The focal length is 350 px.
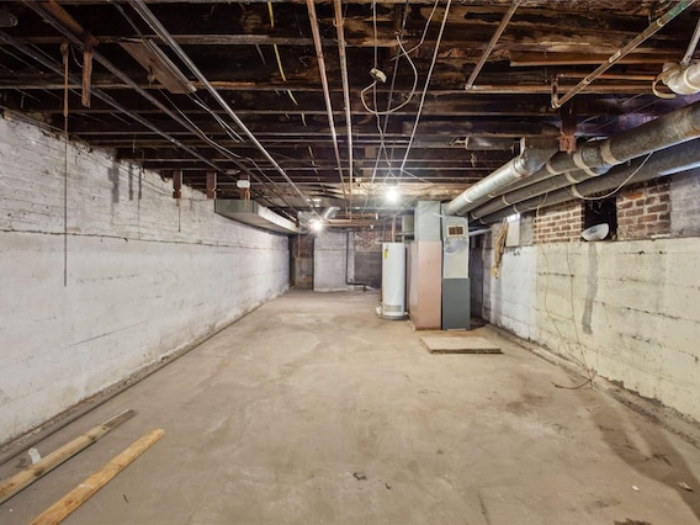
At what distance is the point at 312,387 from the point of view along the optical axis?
3102 millimetres

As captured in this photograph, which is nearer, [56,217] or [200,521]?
[200,521]

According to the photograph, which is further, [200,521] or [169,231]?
[169,231]

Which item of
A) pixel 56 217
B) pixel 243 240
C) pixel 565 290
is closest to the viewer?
pixel 56 217

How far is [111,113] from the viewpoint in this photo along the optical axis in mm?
2436

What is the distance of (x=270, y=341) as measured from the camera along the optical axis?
4.68 m

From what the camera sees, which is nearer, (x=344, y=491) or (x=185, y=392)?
(x=344, y=491)

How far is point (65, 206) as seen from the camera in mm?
2531

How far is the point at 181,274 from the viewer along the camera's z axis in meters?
4.26

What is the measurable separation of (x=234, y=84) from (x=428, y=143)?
1.59m

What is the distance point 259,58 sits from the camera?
1883 millimetres

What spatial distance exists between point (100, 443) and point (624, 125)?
426cm

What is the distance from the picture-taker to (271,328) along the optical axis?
218 inches

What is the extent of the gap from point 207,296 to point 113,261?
2.04 meters

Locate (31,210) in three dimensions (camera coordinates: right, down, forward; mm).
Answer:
(-2148, -351, 2246)

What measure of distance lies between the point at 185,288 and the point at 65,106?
9.46 feet

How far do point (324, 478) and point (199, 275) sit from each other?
11.9 ft

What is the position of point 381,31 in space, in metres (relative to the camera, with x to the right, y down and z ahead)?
(0.14, -1.04, 1.56)

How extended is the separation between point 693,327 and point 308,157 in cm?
322

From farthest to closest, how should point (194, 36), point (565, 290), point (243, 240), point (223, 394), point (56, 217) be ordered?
point (243, 240)
point (565, 290)
point (223, 394)
point (56, 217)
point (194, 36)

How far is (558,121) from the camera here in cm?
258

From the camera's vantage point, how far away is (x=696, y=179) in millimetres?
2500

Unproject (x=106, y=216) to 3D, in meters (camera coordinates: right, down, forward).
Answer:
(-2.15, -0.41, 2.97)
